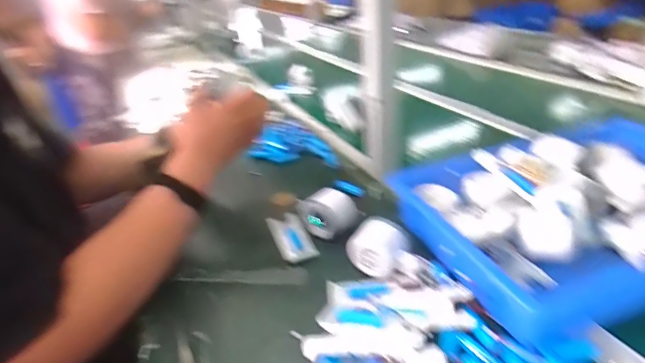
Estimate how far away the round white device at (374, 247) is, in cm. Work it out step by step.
Endpoints: (396, 223), (359, 270)
Real size ≈ 7.6 cm
Size in pixels = √((396 - 359)² + (270 - 223)²) = 60 px
Focal length ≈ 420 px
Depth = focal length · real size / size in pixels = 420 · 7.6 / 60 = 53.2 cm
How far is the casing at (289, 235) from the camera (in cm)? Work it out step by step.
Endpoints: (285, 213), (308, 260)
Real size ≈ 7.6 cm
Size in pixels = √((308 - 285)² + (260 - 213)²) = 52 px
Depth = focal length · real size / size in pixels = 420 · 7.6 / 52 = 61.4 cm
